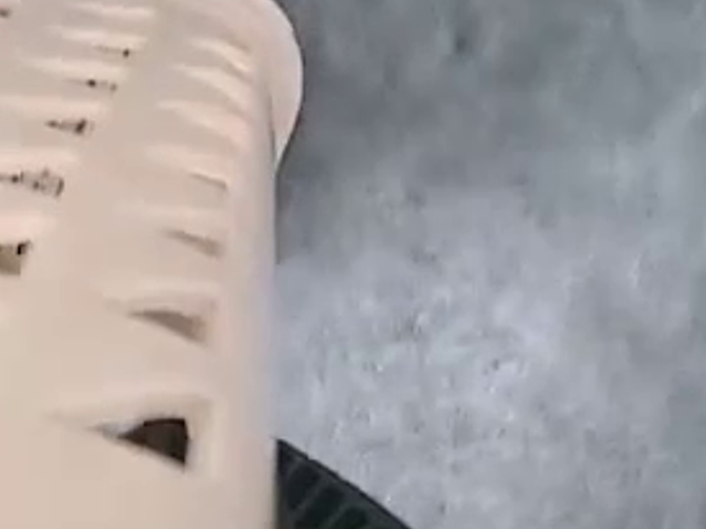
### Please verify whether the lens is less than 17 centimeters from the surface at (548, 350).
No.

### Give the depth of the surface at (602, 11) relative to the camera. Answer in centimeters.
20.2 centimeters, roughly.

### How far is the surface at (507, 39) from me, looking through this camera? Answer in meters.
I'd say 0.203 meters.

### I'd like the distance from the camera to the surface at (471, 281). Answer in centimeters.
The depth is 21.8 centimeters.

